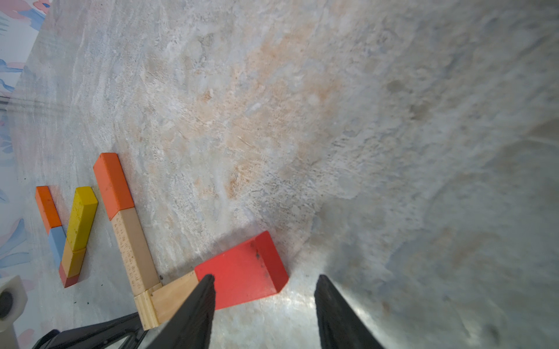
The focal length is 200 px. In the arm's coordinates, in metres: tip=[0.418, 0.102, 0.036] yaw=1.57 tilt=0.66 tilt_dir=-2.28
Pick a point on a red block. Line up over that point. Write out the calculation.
Red block: at (242, 272)
Spot straight below the gripper: (279, 273)
Gap right in the picture ~ -0.023 m
Gap up in the picture ~ -0.004 m
Picture right, in the arm's axes = (cos(yaw), sin(yaw)) = (cos(1.57), sin(1.57)) = (0.001, 1.000)
Picture up, in the arm's axes = (-sin(yaw), cos(yaw)) = (-1.000, 0.001)
Move = gap right * picture right + gap up * picture up = -0.023 * (0.001, 1.000) + (-0.004) * (-1.000, 0.001) = (0.004, -0.023) m
Target = tip + move = (0.418, 0.102) + (0.004, -0.023) = (0.422, 0.079) m
Distance to move = sqrt(0.004**2 + (-0.023)**2) = 0.023 m
Already lined up (within 0.02 m)? 0.023 >= 0.02, so no
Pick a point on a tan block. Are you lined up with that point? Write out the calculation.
Tan block: at (173, 294)
Spot straight below the gripper: (279, 273)
Gap right in the picture ~ -0.094 m
Gap up in the picture ~ -0.042 m
Picture right, in the arm's axes = (cos(yaw), sin(yaw)) = (cos(1.57), sin(1.57)) = (0.001, 1.000)
Picture up, in the arm's axes = (-sin(yaw), cos(yaw)) = (-1.000, 0.001)
Move = gap right * picture right + gap up * picture up = -0.094 * (0.001, 1.000) + (-0.042) * (-1.000, 0.001) = (0.042, -0.094) m
Target = tip + move = (0.418, 0.102) + (0.042, -0.094) = (0.460, 0.008) m
Distance to move = sqrt(0.042**2 + (-0.094)**2) = 0.103 m
Lined up (within 0.02 m)? 0.103 >= 0.02, so no
